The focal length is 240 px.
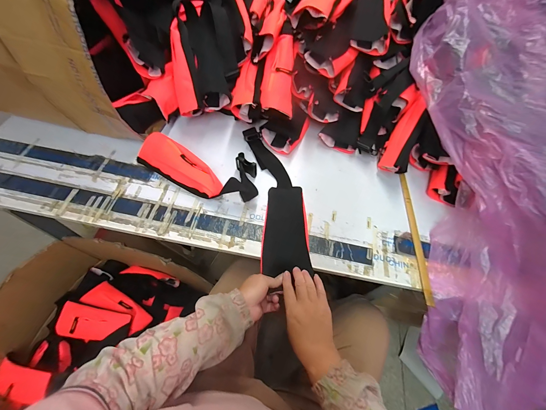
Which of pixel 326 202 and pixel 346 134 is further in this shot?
pixel 346 134

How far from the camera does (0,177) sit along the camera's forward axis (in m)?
0.59

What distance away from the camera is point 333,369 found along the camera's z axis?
362 mm

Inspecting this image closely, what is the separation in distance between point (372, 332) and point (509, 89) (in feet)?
1.80

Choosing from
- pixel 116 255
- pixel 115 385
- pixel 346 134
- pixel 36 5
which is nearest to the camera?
pixel 115 385

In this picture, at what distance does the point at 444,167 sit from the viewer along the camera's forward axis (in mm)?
594

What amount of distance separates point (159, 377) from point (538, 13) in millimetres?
901

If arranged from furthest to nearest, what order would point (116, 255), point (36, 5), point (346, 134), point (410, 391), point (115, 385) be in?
point (410, 391) > point (116, 255) > point (346, 134) > point (36, 5) > point (115, 385)

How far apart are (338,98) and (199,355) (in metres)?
0.63

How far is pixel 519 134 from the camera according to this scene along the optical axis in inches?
15.86

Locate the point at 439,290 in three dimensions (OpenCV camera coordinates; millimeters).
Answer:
(340, 174, 496)

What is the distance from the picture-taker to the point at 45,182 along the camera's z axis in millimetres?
575

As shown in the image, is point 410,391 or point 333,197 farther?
point 410,391

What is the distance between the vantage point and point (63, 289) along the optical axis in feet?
2.83

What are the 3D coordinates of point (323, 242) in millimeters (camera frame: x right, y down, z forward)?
(112, 83, 540)

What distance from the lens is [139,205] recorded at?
1.841ft

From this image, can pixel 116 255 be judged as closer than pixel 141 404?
No

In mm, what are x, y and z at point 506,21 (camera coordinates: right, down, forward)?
(481, -379, 503)

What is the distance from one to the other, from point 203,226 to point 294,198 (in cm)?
21.3

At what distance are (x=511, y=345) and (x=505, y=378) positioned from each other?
54mm

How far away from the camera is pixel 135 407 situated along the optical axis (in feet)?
1.00

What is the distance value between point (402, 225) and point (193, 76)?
0.62 m

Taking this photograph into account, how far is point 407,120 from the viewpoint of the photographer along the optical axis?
0.59 metres
